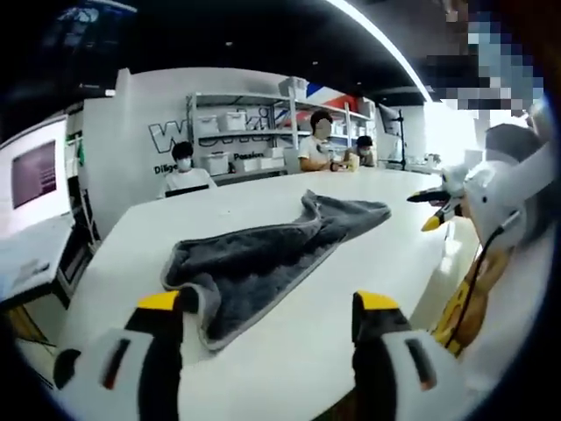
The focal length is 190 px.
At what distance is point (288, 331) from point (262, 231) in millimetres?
175

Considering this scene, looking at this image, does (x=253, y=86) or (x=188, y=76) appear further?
(x=253, y=86)

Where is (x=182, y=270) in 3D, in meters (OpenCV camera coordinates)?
(-0.169, 0.104, 0.288)

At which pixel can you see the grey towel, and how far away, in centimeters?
(263, 259), 30.5 centimeters

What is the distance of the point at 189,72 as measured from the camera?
201.7 centimetres

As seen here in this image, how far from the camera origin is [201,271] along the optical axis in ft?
0.940

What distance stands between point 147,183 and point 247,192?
6.460 feet

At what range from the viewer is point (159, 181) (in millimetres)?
2184

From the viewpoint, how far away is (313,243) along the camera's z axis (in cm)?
36.8

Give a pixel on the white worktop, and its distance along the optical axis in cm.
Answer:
(289, 368), 13.9 cm

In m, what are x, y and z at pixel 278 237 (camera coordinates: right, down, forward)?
(0.001, 0.043, 0.316)

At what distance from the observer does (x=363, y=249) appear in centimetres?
35.7

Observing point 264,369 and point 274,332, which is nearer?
point 264,369

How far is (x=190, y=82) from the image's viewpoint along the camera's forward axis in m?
2.082

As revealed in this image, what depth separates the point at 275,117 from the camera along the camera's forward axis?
302.8cm

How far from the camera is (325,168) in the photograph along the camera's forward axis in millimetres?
1931

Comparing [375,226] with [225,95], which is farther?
[225,95]

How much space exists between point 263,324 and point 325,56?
4422 mm

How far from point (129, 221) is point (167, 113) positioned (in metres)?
2.201
